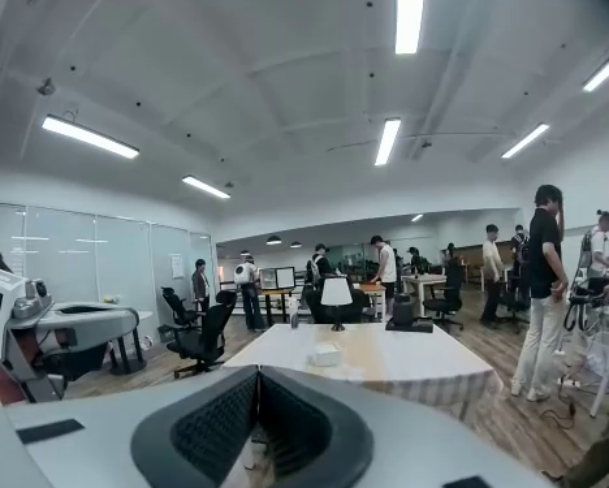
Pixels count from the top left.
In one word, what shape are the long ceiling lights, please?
Rectangular
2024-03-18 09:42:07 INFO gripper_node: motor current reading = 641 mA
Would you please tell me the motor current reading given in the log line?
The motor current reading is 641 mA.
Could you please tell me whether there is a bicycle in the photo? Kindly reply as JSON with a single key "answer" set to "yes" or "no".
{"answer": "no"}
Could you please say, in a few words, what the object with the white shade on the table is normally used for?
Giving light
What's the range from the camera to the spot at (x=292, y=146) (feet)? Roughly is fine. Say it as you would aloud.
thirteen feet
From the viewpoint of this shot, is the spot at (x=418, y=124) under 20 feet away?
yes
